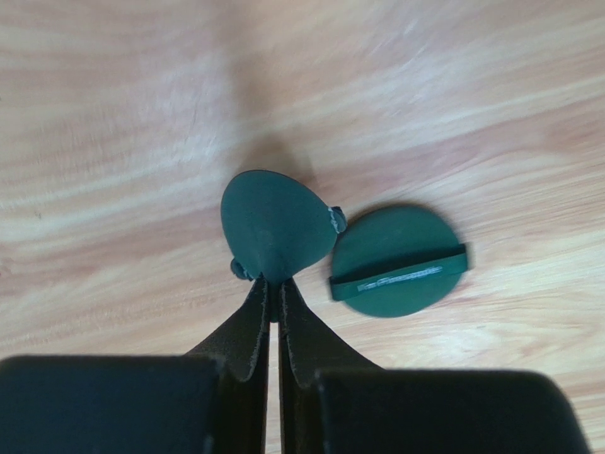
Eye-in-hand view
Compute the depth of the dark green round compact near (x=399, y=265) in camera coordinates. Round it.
15 centimetres
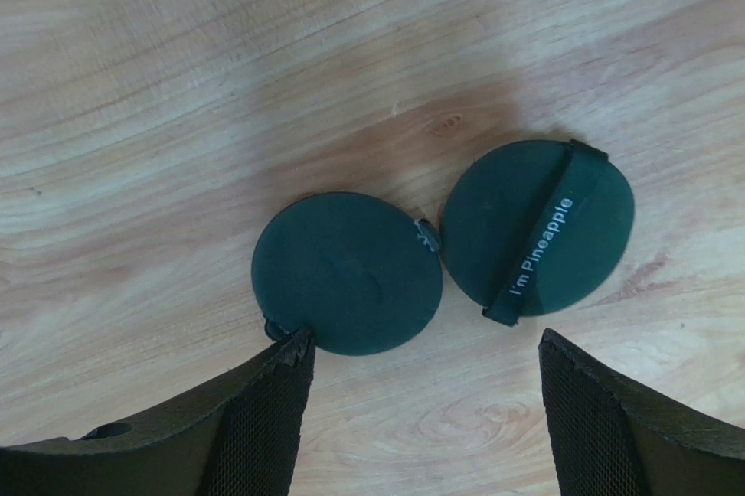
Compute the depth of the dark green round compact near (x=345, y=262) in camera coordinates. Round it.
14 centimetres
